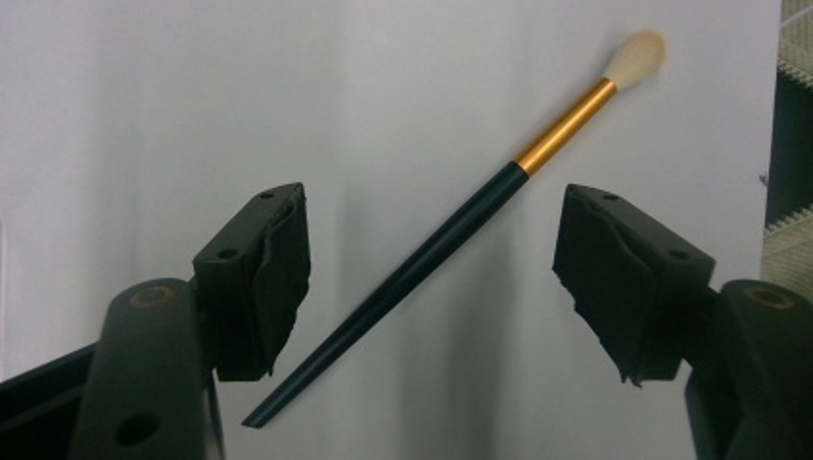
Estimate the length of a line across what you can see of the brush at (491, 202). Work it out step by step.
Physical size ≈ 15.4 cm
Edges: (292, 399), (660, 37)
Size in the image = √((660 − 292)² + (399 − 37)²) = 516 px
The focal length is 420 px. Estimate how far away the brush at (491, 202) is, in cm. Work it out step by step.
Depth = focal length × physical size / size in the image = 420 × 15.4 / 516 = 12.5 cm
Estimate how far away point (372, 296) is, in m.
0.124
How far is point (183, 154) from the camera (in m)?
0.120
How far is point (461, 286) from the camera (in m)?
0.126
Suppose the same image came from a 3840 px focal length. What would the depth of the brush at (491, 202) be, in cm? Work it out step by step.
Depth = focal length × physical size / size in the image = 3840 × 15.4 / 516 = 114.6 cm
